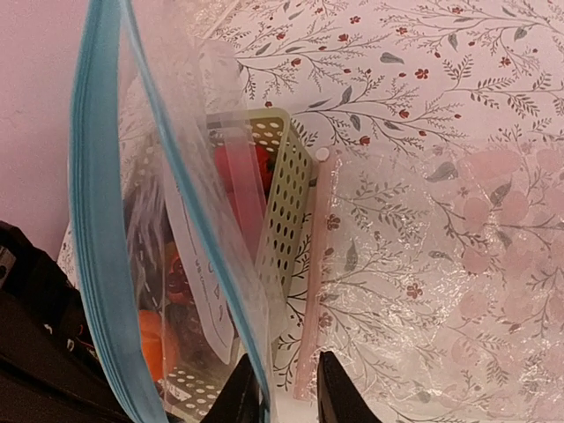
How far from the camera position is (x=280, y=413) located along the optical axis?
0.26 m

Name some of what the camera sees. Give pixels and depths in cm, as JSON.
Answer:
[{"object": "basket", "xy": [285, 211], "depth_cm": 27.0}, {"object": "pink strip", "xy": [315, 273], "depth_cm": 28.5}]

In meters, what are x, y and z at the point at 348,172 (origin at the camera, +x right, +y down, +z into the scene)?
(0.067, -0.039, 0.304)

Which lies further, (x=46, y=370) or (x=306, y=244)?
(x=306, y=244)

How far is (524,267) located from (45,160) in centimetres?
81.8

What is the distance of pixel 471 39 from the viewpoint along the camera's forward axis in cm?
27.7

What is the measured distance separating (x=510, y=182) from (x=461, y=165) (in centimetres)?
5.3

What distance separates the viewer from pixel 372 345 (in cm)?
24.6

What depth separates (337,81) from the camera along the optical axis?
342 millimetres

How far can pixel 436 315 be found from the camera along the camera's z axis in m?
0.23

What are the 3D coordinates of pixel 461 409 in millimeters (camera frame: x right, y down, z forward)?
(156, 175, 191)

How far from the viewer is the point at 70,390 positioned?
2.63 inches

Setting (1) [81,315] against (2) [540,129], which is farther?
(2) [540,129]

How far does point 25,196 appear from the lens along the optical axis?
49.0cm

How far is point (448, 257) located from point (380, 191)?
0.09m

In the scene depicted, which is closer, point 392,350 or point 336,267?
point 392,350

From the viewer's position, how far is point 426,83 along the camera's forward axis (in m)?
0.29

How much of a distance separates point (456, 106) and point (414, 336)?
0.23 m
